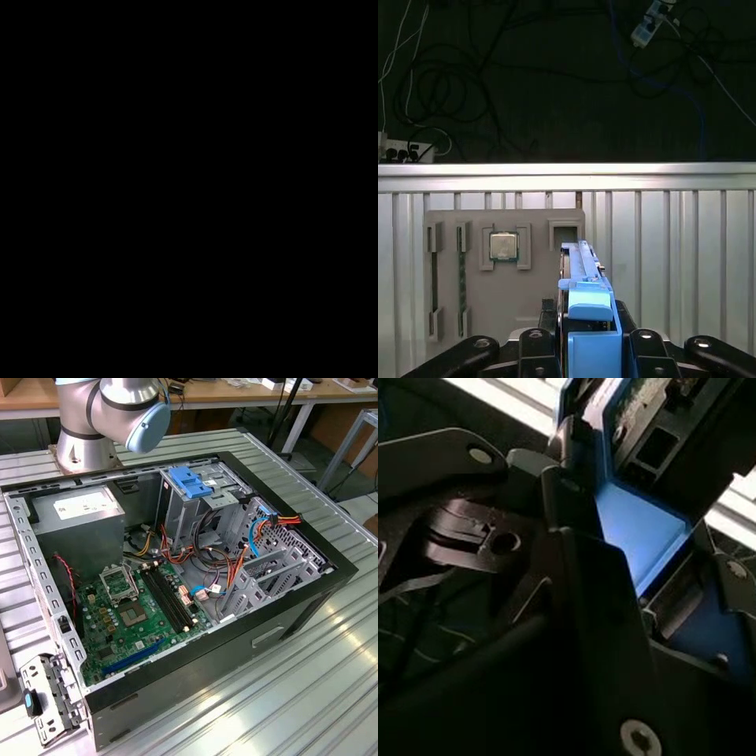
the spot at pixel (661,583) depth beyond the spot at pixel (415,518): 0.034 m
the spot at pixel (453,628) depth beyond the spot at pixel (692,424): 1.502 m
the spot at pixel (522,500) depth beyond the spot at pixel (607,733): 0.047 m
